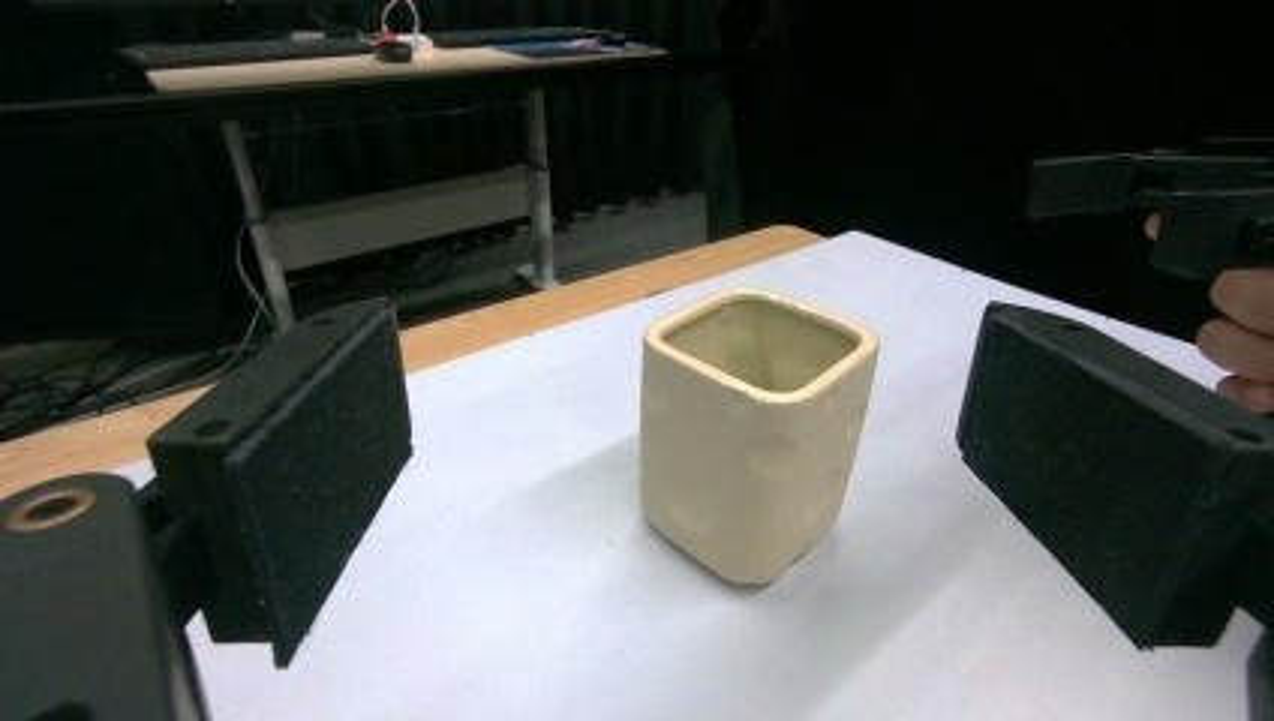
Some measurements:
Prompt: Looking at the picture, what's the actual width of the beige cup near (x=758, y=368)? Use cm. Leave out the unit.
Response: 9.5

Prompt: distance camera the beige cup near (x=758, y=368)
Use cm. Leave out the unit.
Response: 33.2

